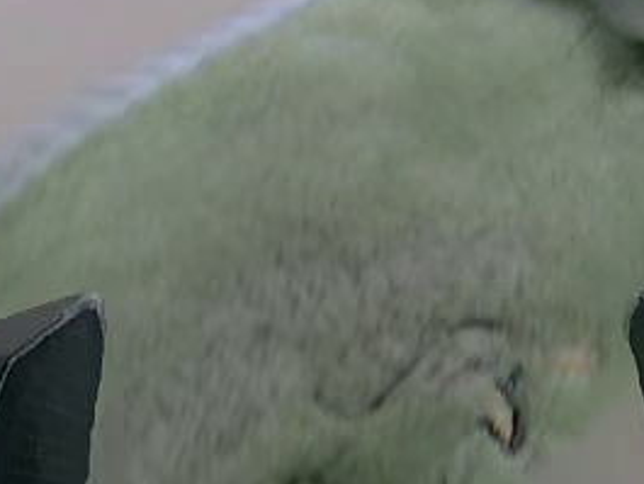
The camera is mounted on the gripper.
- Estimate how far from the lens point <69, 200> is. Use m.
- 0.167 m
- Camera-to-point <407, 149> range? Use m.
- 0.184 m
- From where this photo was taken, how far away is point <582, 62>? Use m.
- 0.207 m
